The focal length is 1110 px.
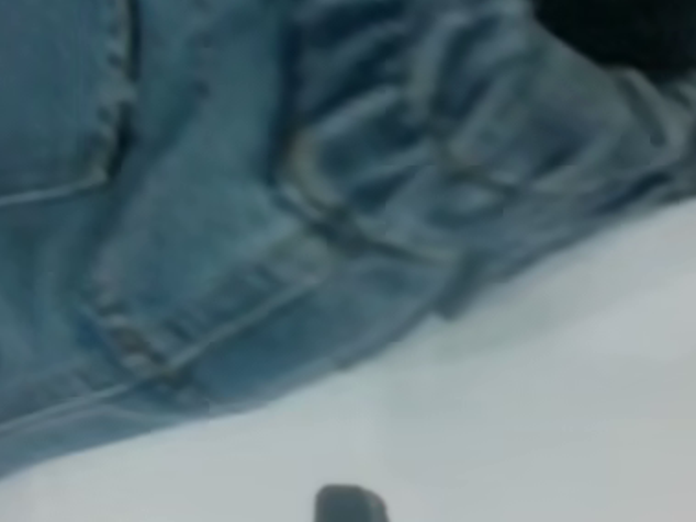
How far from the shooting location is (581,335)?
0.229 metres

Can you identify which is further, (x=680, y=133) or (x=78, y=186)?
(x=78, y=186)

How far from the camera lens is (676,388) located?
22.2 centimetres

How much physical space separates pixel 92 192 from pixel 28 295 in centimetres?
4.0

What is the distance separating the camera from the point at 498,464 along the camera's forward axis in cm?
24.0

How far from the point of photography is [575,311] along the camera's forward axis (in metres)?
0.229

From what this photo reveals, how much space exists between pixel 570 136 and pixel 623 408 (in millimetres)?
110

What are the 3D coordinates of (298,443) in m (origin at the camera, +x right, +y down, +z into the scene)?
(-0.012, 0.044, 0.268)

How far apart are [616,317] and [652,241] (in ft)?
0.054

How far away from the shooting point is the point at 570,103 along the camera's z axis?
12.8 centimetres

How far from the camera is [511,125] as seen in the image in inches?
5.16

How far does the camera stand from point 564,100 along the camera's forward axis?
128 mm

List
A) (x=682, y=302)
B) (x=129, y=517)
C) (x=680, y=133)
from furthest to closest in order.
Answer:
(x=129, y=517) > (x=682, y=302) > (x=680, y=133)

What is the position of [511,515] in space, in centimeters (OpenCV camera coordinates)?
(3.4, 5.4, 23.9)

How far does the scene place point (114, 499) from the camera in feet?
1.040

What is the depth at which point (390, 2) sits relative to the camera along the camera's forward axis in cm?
14.9

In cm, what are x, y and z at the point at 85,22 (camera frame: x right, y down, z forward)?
(-6.1, -5.5, 25.7)

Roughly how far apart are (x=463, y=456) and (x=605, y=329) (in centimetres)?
4.2

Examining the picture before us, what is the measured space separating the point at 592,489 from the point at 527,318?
36mm

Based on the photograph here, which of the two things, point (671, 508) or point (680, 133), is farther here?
point (671, 508)

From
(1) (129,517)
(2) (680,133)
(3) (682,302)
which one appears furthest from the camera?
(1) (129,517)

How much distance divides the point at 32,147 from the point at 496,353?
0.420 ft
